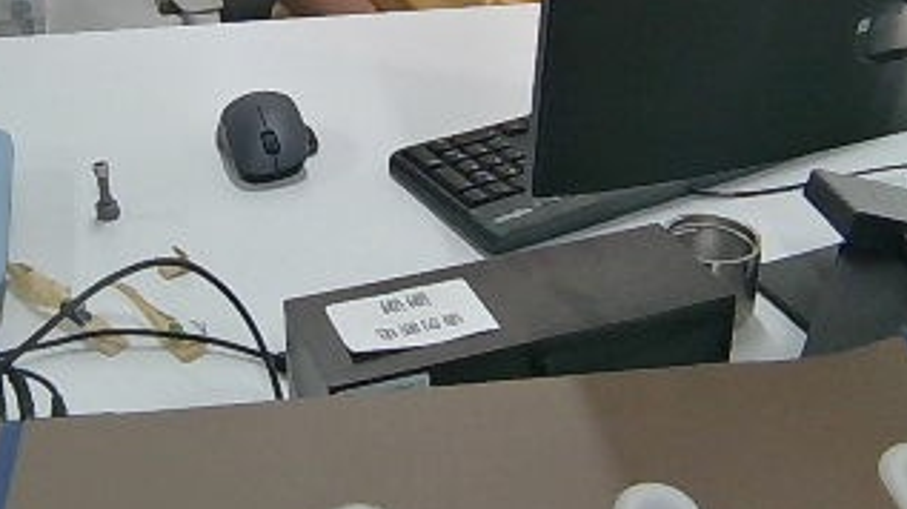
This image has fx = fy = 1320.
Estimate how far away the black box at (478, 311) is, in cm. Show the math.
Physical span ≈ 23.5 cm
Edges: (288, 327), (730, 290)
Apparent span = √((730 − 288)² + (327 − 290)²) = 444 px
Distance from the camera = focal length × physical span ÷ apparent span = 1320 × 23.5 ÷ 444 = 69.9 cm
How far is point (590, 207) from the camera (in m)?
0.890
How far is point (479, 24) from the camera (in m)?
1.221
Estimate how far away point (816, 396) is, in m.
0.565
